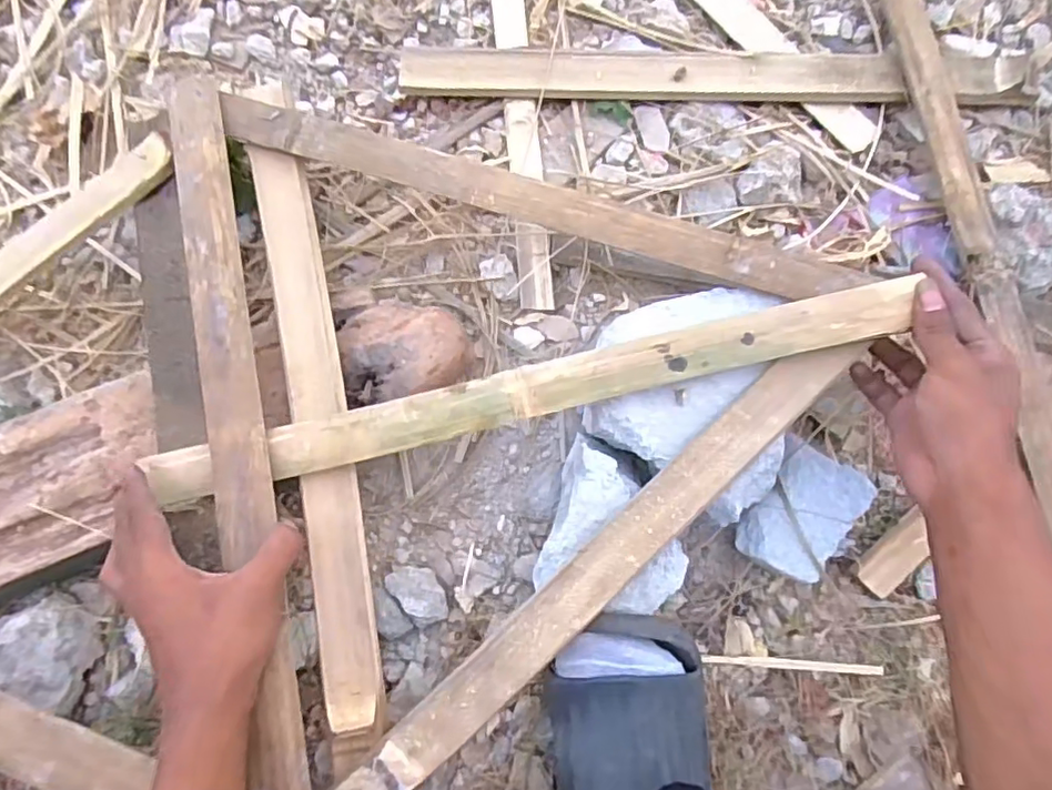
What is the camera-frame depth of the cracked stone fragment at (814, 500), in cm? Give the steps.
Edges: (835, 459), (774, 570)
True size across the view ≈ 9.2 cm
Size in pixels = √((835 − 774)² + (570 − 459)²) = 127 px
Focal length ≈ 650 px
Depth = focal length × true size / size in pixels = 650 × 9.2 / 127 = 47.1 cm
